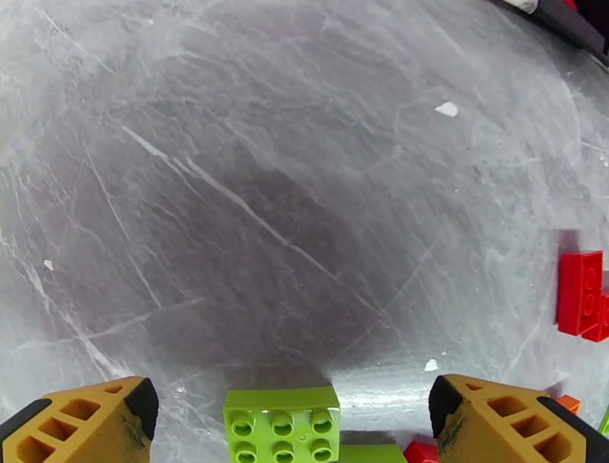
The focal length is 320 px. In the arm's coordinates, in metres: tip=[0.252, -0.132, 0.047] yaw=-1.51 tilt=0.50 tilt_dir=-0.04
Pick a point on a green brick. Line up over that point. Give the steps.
Green brick: at (282, 423)
Going straight down, the gripper lands at: (294, 354)
Gap right in the image ≈ -0.006 m
Gap up in the image ≈ -0.024 m
Image right, in the arm's axes = (cos(yaw), sin(yaw)) = (cos(-1.51), sin(-1.51)) = (0.061, -0.998)
Image up, in the arm's axes = (-sin(yaw), cos(yaw)) = (0.998, 0.061)
Move = gap right * image right + gap up * image up = -0.006 * (0.061, -0.998) + (-0.024) * (0.998, 0.061) = (-0.024, 0.005) m
Goal = tip + move = (0.252, -0.132) + (-0.024, 0.005) = (0.228, -0.127) m
Distance to move = sqrt((-0.024)^2 + 0.005^2) = 0.025 m
Lined up before the move (within 0.02 m)? 0.025 >= 0.02, so no
